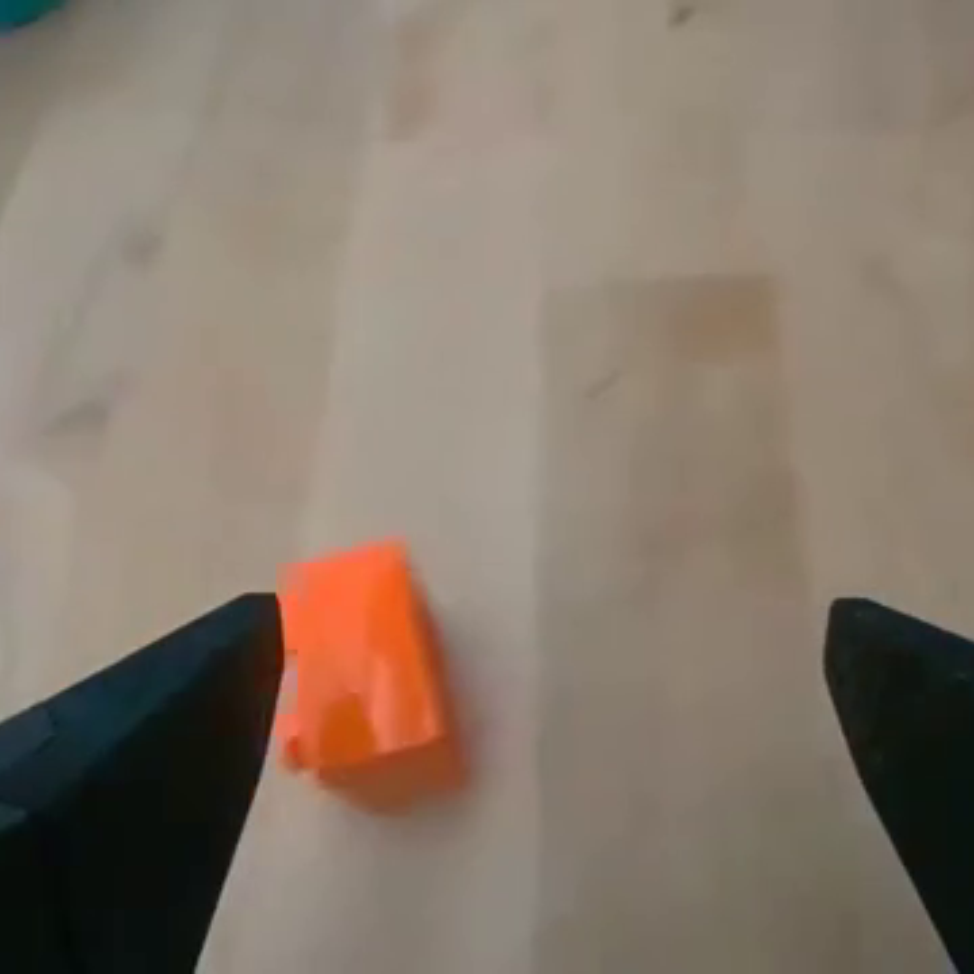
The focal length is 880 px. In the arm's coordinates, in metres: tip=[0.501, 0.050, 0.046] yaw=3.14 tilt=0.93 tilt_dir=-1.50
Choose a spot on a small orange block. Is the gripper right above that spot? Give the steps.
Small orange block: pixel (358, 664)
Where the gripper would land: (567, 752)
Error right in the image ~ -0.029 m
Error up in the image ~ 0.005 m
Image right, in the arm's axes = (cos(yaw), sin(yaw)) = (cos(3.14), sin(3.14)) = (-1.000, 0.002)
Image up, in the arm's axes = (-sin(yaw), cos(yaw)) = (-0.002, -1.000)
Move = error right * image right + error up * image up = -0.029 * (-1.000, 0.002) + 0.005 * (-0.002, -1.000) = (0.029, -0.005) m
New position = tip + move = (0.501, 0.050) + (0.029, -0.005) = (0.530, 0.045) m
Length of the move = sqrt(0.029**2 + (-0.005)**2) = 0.029 m
Lined up (within 0.02 m)? 0.029 >= 0.02, so no
